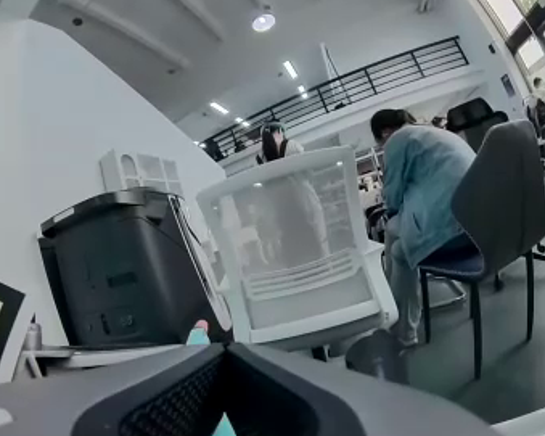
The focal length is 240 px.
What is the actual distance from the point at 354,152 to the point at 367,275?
1.151 ft

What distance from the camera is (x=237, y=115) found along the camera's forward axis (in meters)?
6.352

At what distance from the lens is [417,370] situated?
0.845m

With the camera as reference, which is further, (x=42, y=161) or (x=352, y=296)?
(x=42, y=161)

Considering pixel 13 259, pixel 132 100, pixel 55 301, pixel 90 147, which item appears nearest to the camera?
pixel 13 259

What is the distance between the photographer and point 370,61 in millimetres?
5001

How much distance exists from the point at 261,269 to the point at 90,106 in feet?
8.648

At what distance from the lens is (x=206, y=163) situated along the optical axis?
408.8cm

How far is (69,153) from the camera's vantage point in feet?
5.332

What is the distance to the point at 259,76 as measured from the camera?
5.651 m

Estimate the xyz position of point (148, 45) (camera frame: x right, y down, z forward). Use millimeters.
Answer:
(-2716, -4082, 4467)

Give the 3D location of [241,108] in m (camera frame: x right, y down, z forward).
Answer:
(-0.760, -2.968, 6.198)

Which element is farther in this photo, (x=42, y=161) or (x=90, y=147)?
(x=90, y=147)

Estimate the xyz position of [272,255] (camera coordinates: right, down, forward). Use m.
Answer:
(0.001, 0.105, 0.688)

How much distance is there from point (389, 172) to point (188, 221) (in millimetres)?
955

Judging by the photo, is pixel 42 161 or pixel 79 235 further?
pixel 42 161

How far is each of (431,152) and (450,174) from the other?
0.120 metres

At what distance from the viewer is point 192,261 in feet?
3.403

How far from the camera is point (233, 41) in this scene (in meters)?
4.993

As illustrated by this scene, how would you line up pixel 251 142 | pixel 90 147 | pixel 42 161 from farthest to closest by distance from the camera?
pixel 251 142, pixel 90 147, pixel 42 161

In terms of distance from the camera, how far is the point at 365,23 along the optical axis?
15.244 feet

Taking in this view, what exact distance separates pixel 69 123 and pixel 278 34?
16.898 feet

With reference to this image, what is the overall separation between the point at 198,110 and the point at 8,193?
625.3 cm
